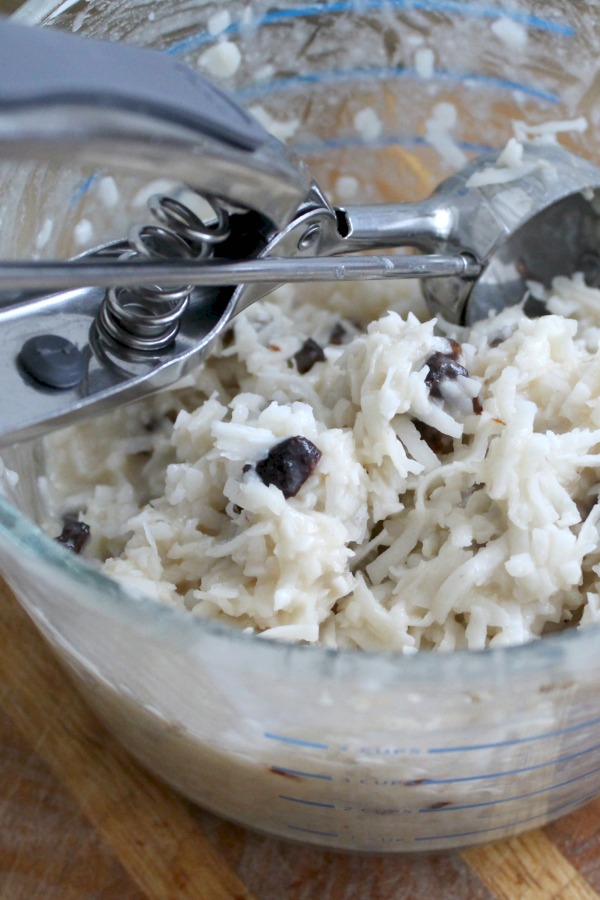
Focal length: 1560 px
Operator: For the log: distance between the metal spring at x=157, y=302 and the spot at x=74, y=324? (Unit: centimetres)
Robot: 1.7
Operator: Distance of the metal spring from the lens? (Unit: centimetres)
Robot: 29.9
Operator: How far does the spot at x=251, y=591 lie from the point of view of this shot? (Unit: centimetres)
Robot: 29.6
